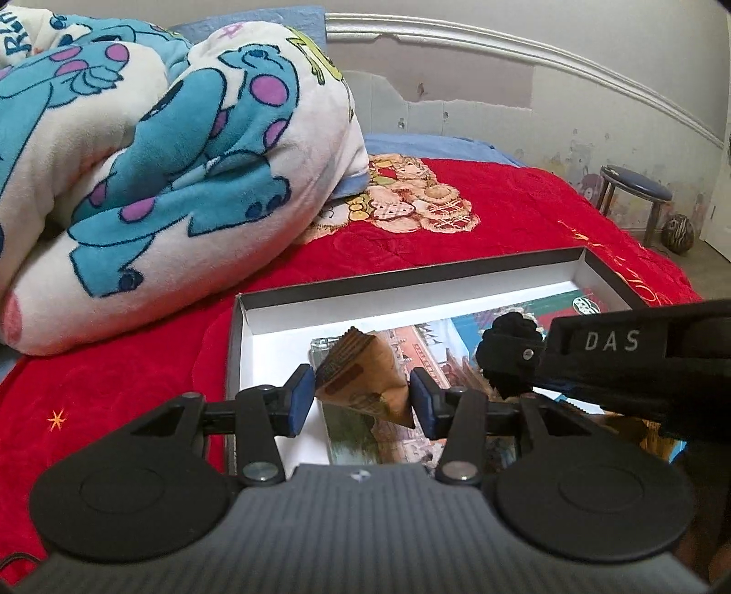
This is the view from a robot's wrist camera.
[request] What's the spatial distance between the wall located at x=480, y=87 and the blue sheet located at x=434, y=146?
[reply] about 0.441 meters
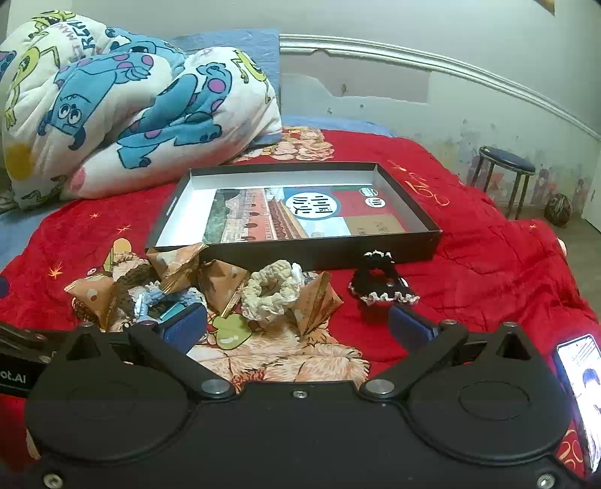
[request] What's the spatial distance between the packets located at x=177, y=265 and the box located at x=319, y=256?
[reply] about 0.133 meters
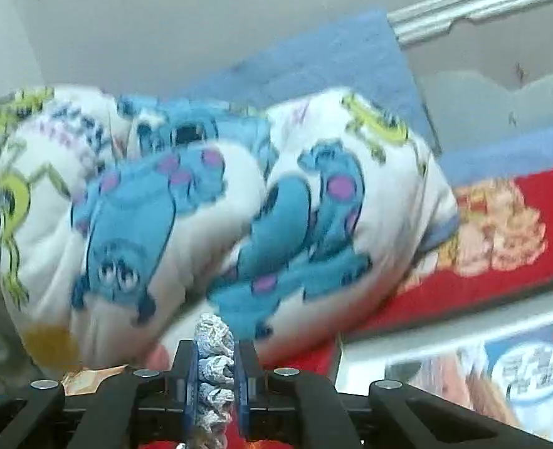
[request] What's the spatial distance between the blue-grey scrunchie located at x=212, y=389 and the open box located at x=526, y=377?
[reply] about 0.339 meters
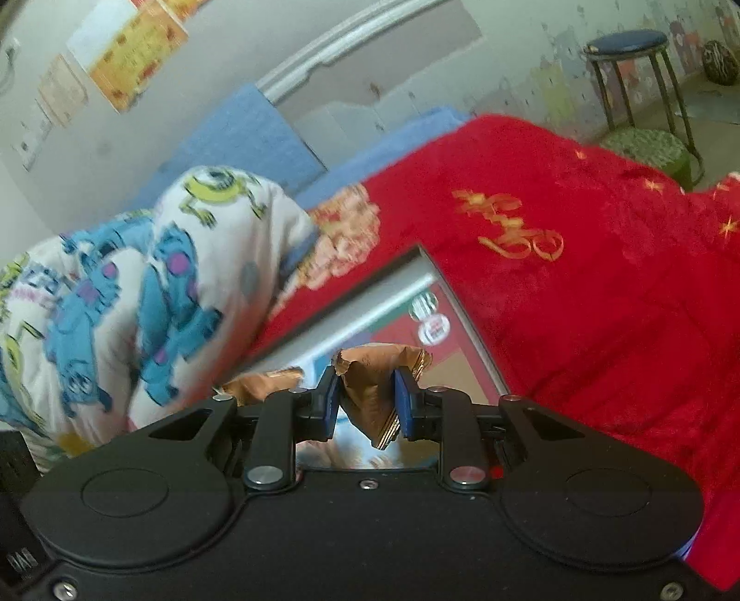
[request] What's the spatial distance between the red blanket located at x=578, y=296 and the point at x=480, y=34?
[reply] about 1.057 meters
